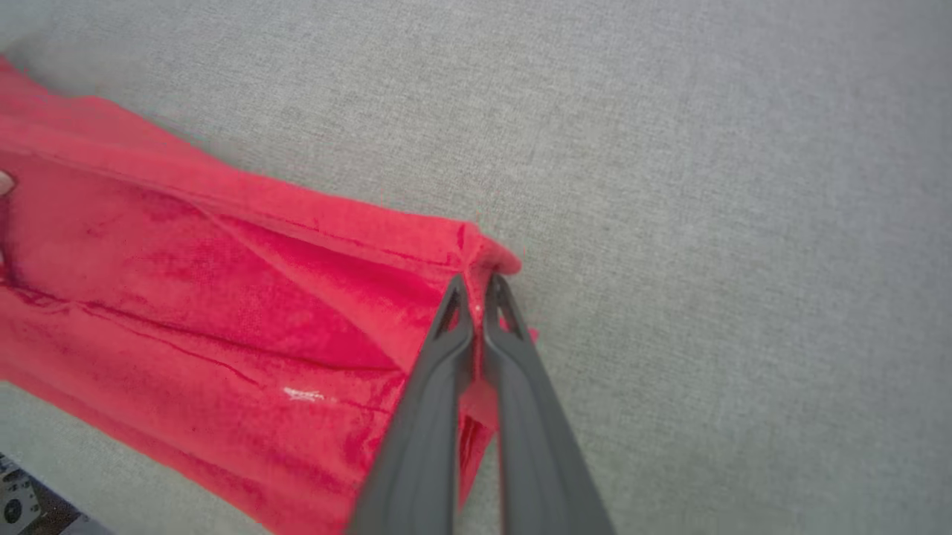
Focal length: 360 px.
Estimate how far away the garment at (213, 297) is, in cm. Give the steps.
Physical span ≈ 14.5 cm
Endpoints: (157, 459), (256, 175)
Span in pixels = √((256 − 157)² + (459 − 175)²) = 301 px
Distance from the camera = focal length × physical span ÷ span in pixels = 360 × 14.5 ÷ 301 = 17.3 cm
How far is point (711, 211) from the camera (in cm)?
17.4
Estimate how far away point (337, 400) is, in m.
0.156
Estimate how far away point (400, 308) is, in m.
0.162
